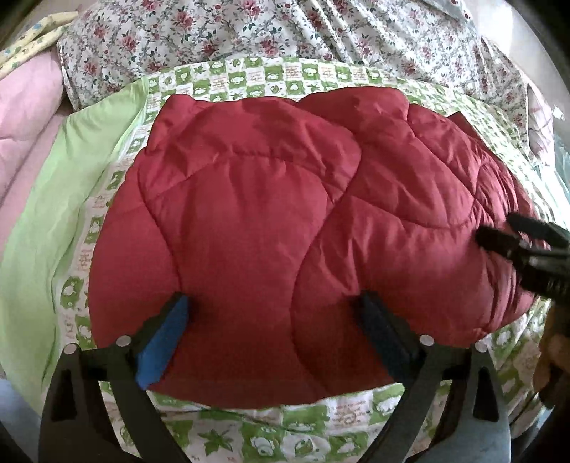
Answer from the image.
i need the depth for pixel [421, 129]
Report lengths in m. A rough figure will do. 0.17 m
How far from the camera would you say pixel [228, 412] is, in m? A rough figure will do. 0.14 m
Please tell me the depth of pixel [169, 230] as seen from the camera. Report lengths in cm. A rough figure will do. 13 cm
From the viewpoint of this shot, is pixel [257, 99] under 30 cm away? yes
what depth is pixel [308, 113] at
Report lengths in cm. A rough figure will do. 19 cm
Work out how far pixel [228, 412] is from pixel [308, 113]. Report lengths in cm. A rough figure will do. 29 cm
